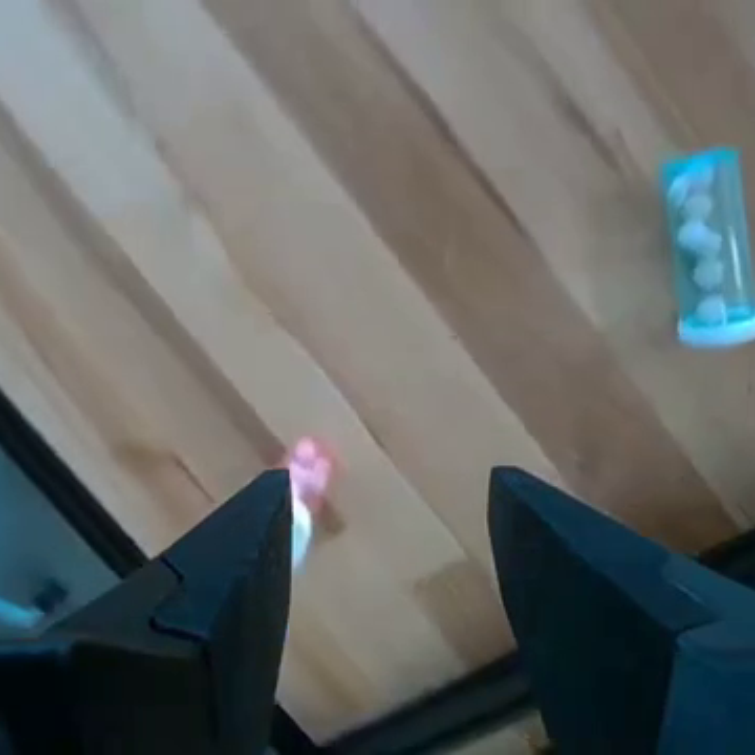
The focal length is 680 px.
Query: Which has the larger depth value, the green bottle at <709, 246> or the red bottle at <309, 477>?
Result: red bottle
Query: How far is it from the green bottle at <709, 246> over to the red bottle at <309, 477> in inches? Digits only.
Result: 7
